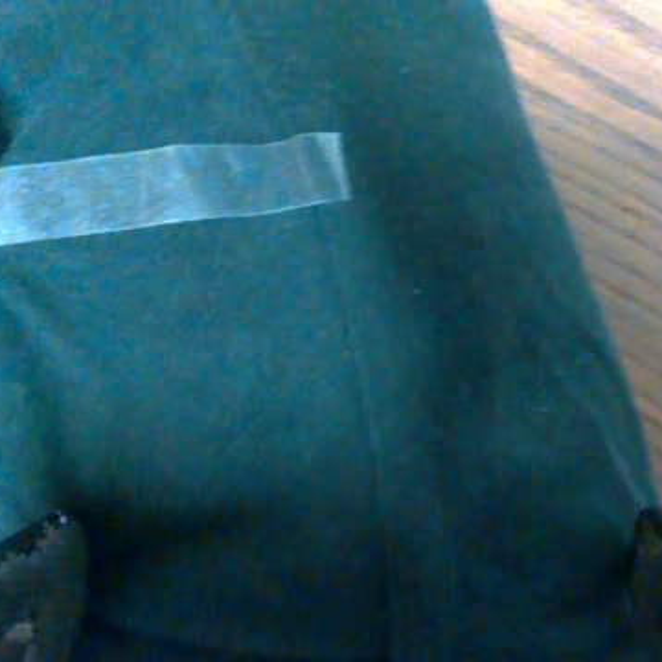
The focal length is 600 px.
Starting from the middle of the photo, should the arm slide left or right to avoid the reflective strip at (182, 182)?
right
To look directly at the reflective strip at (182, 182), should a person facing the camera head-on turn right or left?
right
